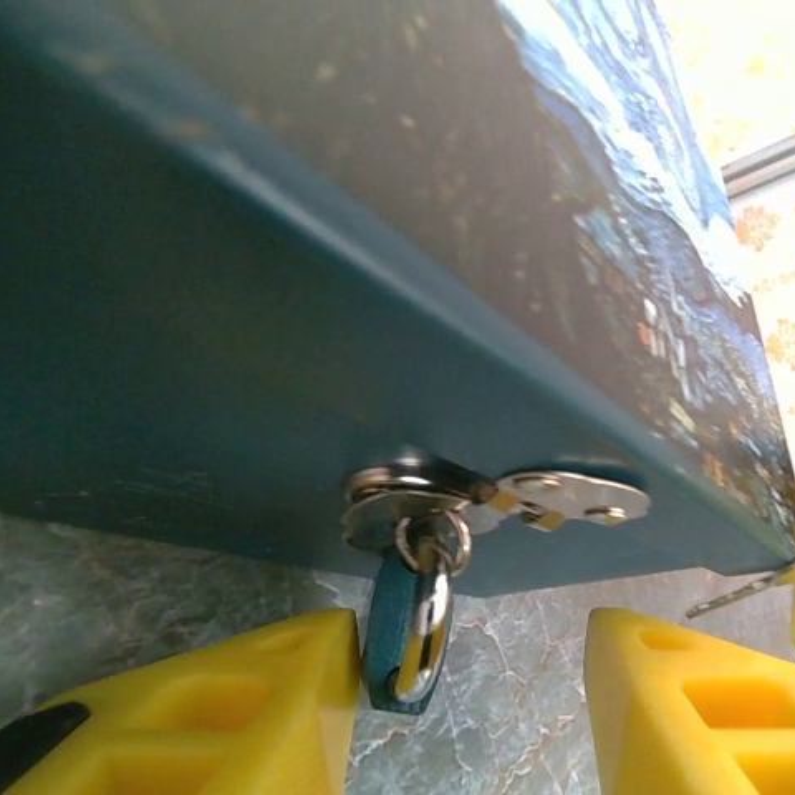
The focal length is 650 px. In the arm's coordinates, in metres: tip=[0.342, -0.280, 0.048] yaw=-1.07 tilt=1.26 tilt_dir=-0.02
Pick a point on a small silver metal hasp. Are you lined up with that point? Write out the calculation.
Small silver metal hasp: pixel (522, 497)
Spot straight below the gripper: (297, 661)
Error right in the image ≈ -0.022 m, after correcting for the viewing angle (in raw pixels, the point is right of the landing spot)
Error up in the image ≈ 0.009 m
Image right, in the arm's axes = (cos(yaw), sin(yaw)) = (cos(-1.07), sin(-1.07)) = (0.480, -0.877)
Image up, in the arm's axes = (-sin(yaw), cos(yaw)) = (0.877, 0.480)
Move = error right × image right + error up × image up = -0.022 × (0.480, -0.877) + 0.009 × (0.877, 0.480) = (-0.003, 0.024) m
Target = tip + move = (0.342, -0.280) + (-0.003, 0.024) = (0.339, -0.256) m
Length of the move = √((-0.003)² + 0.024²) = 0.024 m
Lined up (within 0.02 m)? 0.024 ≥ 0.02, so no
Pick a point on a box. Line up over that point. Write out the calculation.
Box: pixel (274, 332)
Spot straight below the gripper: (297, 661)
Error right in the image ≈ -0.059 m
Error up in the image ≈ 0.008 m
Image right, in the arm's axes = (cos(yaw), sin(yaw)) = (cos(-1.07), sin(-1.07)) = (0.480, -0.877)
Image up, in the arm's axes = (-sin(yaw), cos(yaw)) = (0.877, 0.480)
Move = error right × image right + error up × image up = -0.059 × (0.480, -0.877) + 0.008 × (0.877, 0.480) = (-0.021, 0.056) m
Target = tip + move = (0.342, -0.280) + (-0.021, 0.056) = (0.321, -0.224) m
Length of the move = √((-0.021)² + 0.056²) = 0.060 m
Lined up before the move (within 0.02 m)? 0.060 ≥ 0.02, so no
